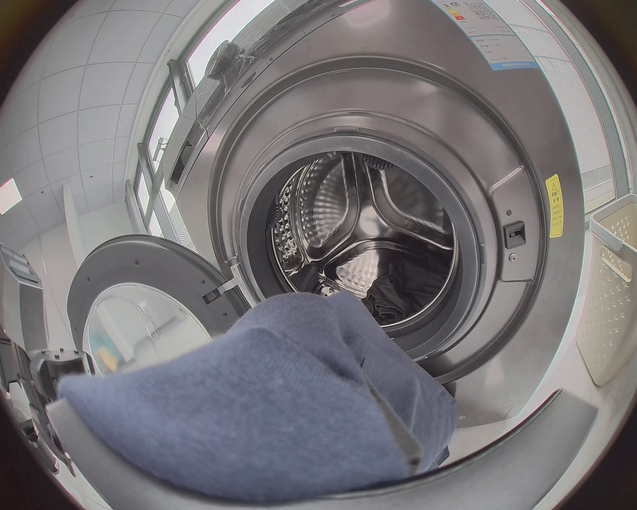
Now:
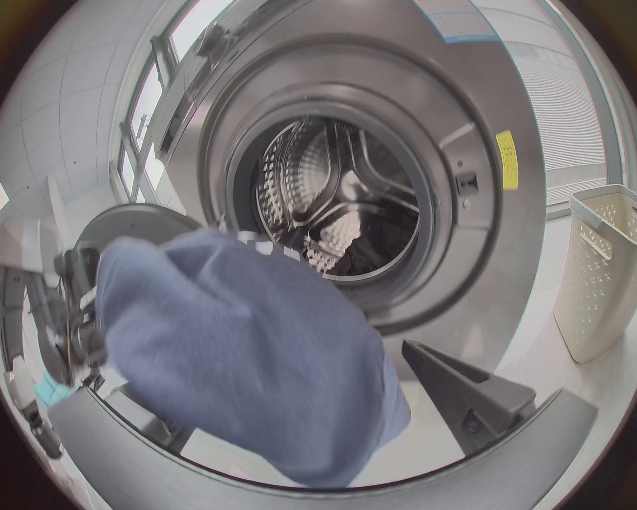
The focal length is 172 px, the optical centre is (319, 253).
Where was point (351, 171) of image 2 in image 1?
[370, 205]
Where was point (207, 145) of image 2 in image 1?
[220, 178]
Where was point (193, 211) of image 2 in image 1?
[203, 247]
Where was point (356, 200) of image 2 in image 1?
[375, 236]
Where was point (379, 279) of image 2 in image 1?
[409, 329]
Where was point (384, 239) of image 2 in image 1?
[408, 281]
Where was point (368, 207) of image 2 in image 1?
[387, 243]
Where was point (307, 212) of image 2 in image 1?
[322, 248]
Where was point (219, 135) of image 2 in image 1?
[233, 168]
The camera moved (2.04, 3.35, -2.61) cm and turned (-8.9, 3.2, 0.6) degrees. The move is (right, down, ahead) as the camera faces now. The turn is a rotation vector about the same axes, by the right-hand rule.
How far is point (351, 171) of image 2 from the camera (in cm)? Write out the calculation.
Match in image 1: (370, 205)
Lens distortion: small
With the camera's turn undone = (370, 205) rotated by (8.9, -3.2, -0.6) degrees = (362, 175)
Parallax in x = 362 - 351 = 11 px
Pixels from centre = 362 - 319 = 43 px
Depth = (focal length * move right - pixels from centre * move ahead) / parallax = (172 * 2.04 - 43 * (-2.61)) / 11 = (350.88 - (-112.23)) / 11 = 463.11 / 11 = 42.1 cm
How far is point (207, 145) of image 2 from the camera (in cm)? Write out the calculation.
Match in image 1: (220, 178)
Lens distortion: too large to triangulate
Depth ~ 22.3 cm
